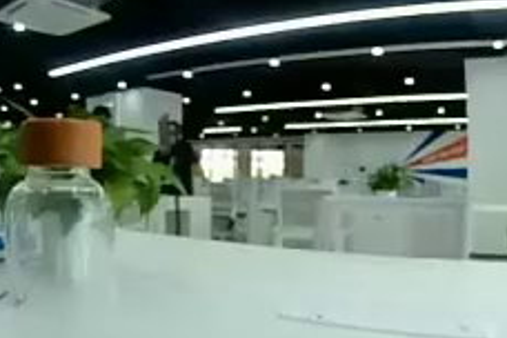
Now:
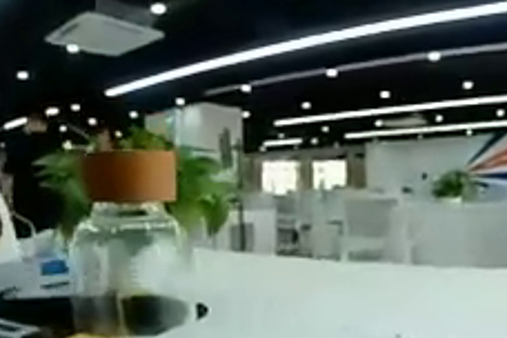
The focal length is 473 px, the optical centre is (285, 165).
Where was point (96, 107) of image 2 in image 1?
[39, 88]
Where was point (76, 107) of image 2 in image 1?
[19, 87]
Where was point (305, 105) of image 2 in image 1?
[246, 94]
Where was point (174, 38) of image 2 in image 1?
[120, 21]
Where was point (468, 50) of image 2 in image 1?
[411, 47]
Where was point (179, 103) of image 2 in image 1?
[120, 86]
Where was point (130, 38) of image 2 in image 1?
[76, 19]
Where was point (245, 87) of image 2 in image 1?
[187, 74]
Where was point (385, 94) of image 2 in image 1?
[327, 86]
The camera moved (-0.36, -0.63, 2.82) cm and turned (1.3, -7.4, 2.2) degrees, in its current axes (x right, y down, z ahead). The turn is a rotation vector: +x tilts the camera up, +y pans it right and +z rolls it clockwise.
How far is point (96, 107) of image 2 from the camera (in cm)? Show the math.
Same point in image 1: (39, 88)
Lens distortion: too large to triangulate
Depth by eye ≈ 525.9 cm
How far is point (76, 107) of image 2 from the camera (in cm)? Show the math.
Same point in image 1: (19, 87)
Lens distortion: too large to triangulate
Depth by eye ≈ 523.1 cm
